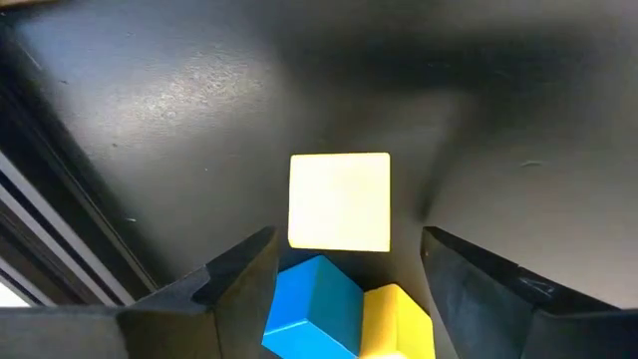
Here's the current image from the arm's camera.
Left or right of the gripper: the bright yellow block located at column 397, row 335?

right

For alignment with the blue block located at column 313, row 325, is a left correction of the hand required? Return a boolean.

true

